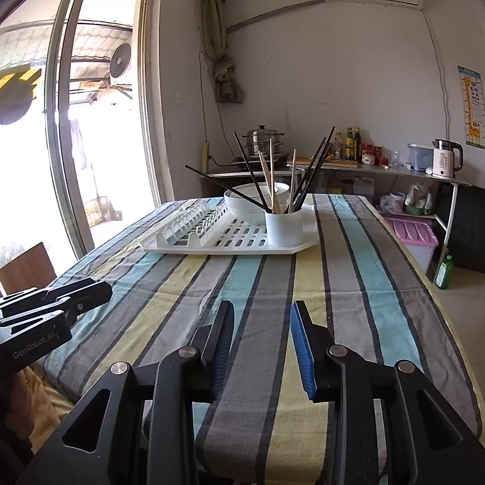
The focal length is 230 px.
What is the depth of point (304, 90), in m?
1.45
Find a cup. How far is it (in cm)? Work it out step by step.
Pixel: (283, 228)
Endpoints: (267, 230), (302, 228)
Span in the image = sqrt((302 - 267)**2 + (230 - 228)**2) = 35 px
Actual span ~ 6.4 cm
Depth = focal length * actual span / span in the image = 230 * 6.4 / 35 = 42.1 cm
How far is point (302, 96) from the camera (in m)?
1.48
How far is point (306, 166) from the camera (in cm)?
130.1
